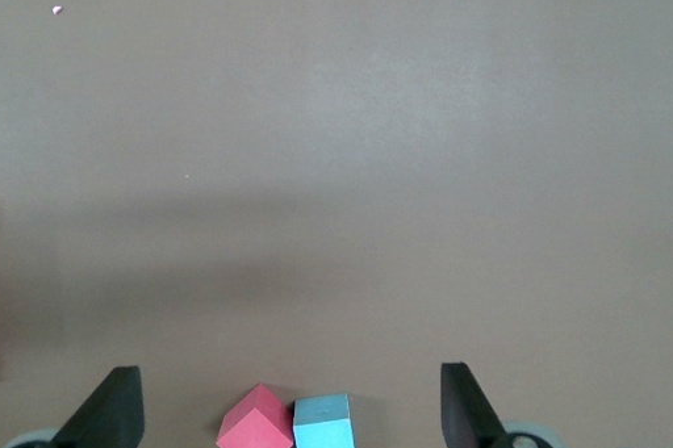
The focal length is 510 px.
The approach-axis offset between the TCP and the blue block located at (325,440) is 36 centimeters.
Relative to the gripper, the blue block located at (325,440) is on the right.
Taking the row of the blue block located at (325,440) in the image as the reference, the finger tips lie above it.
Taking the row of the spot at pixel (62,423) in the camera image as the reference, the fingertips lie above it.
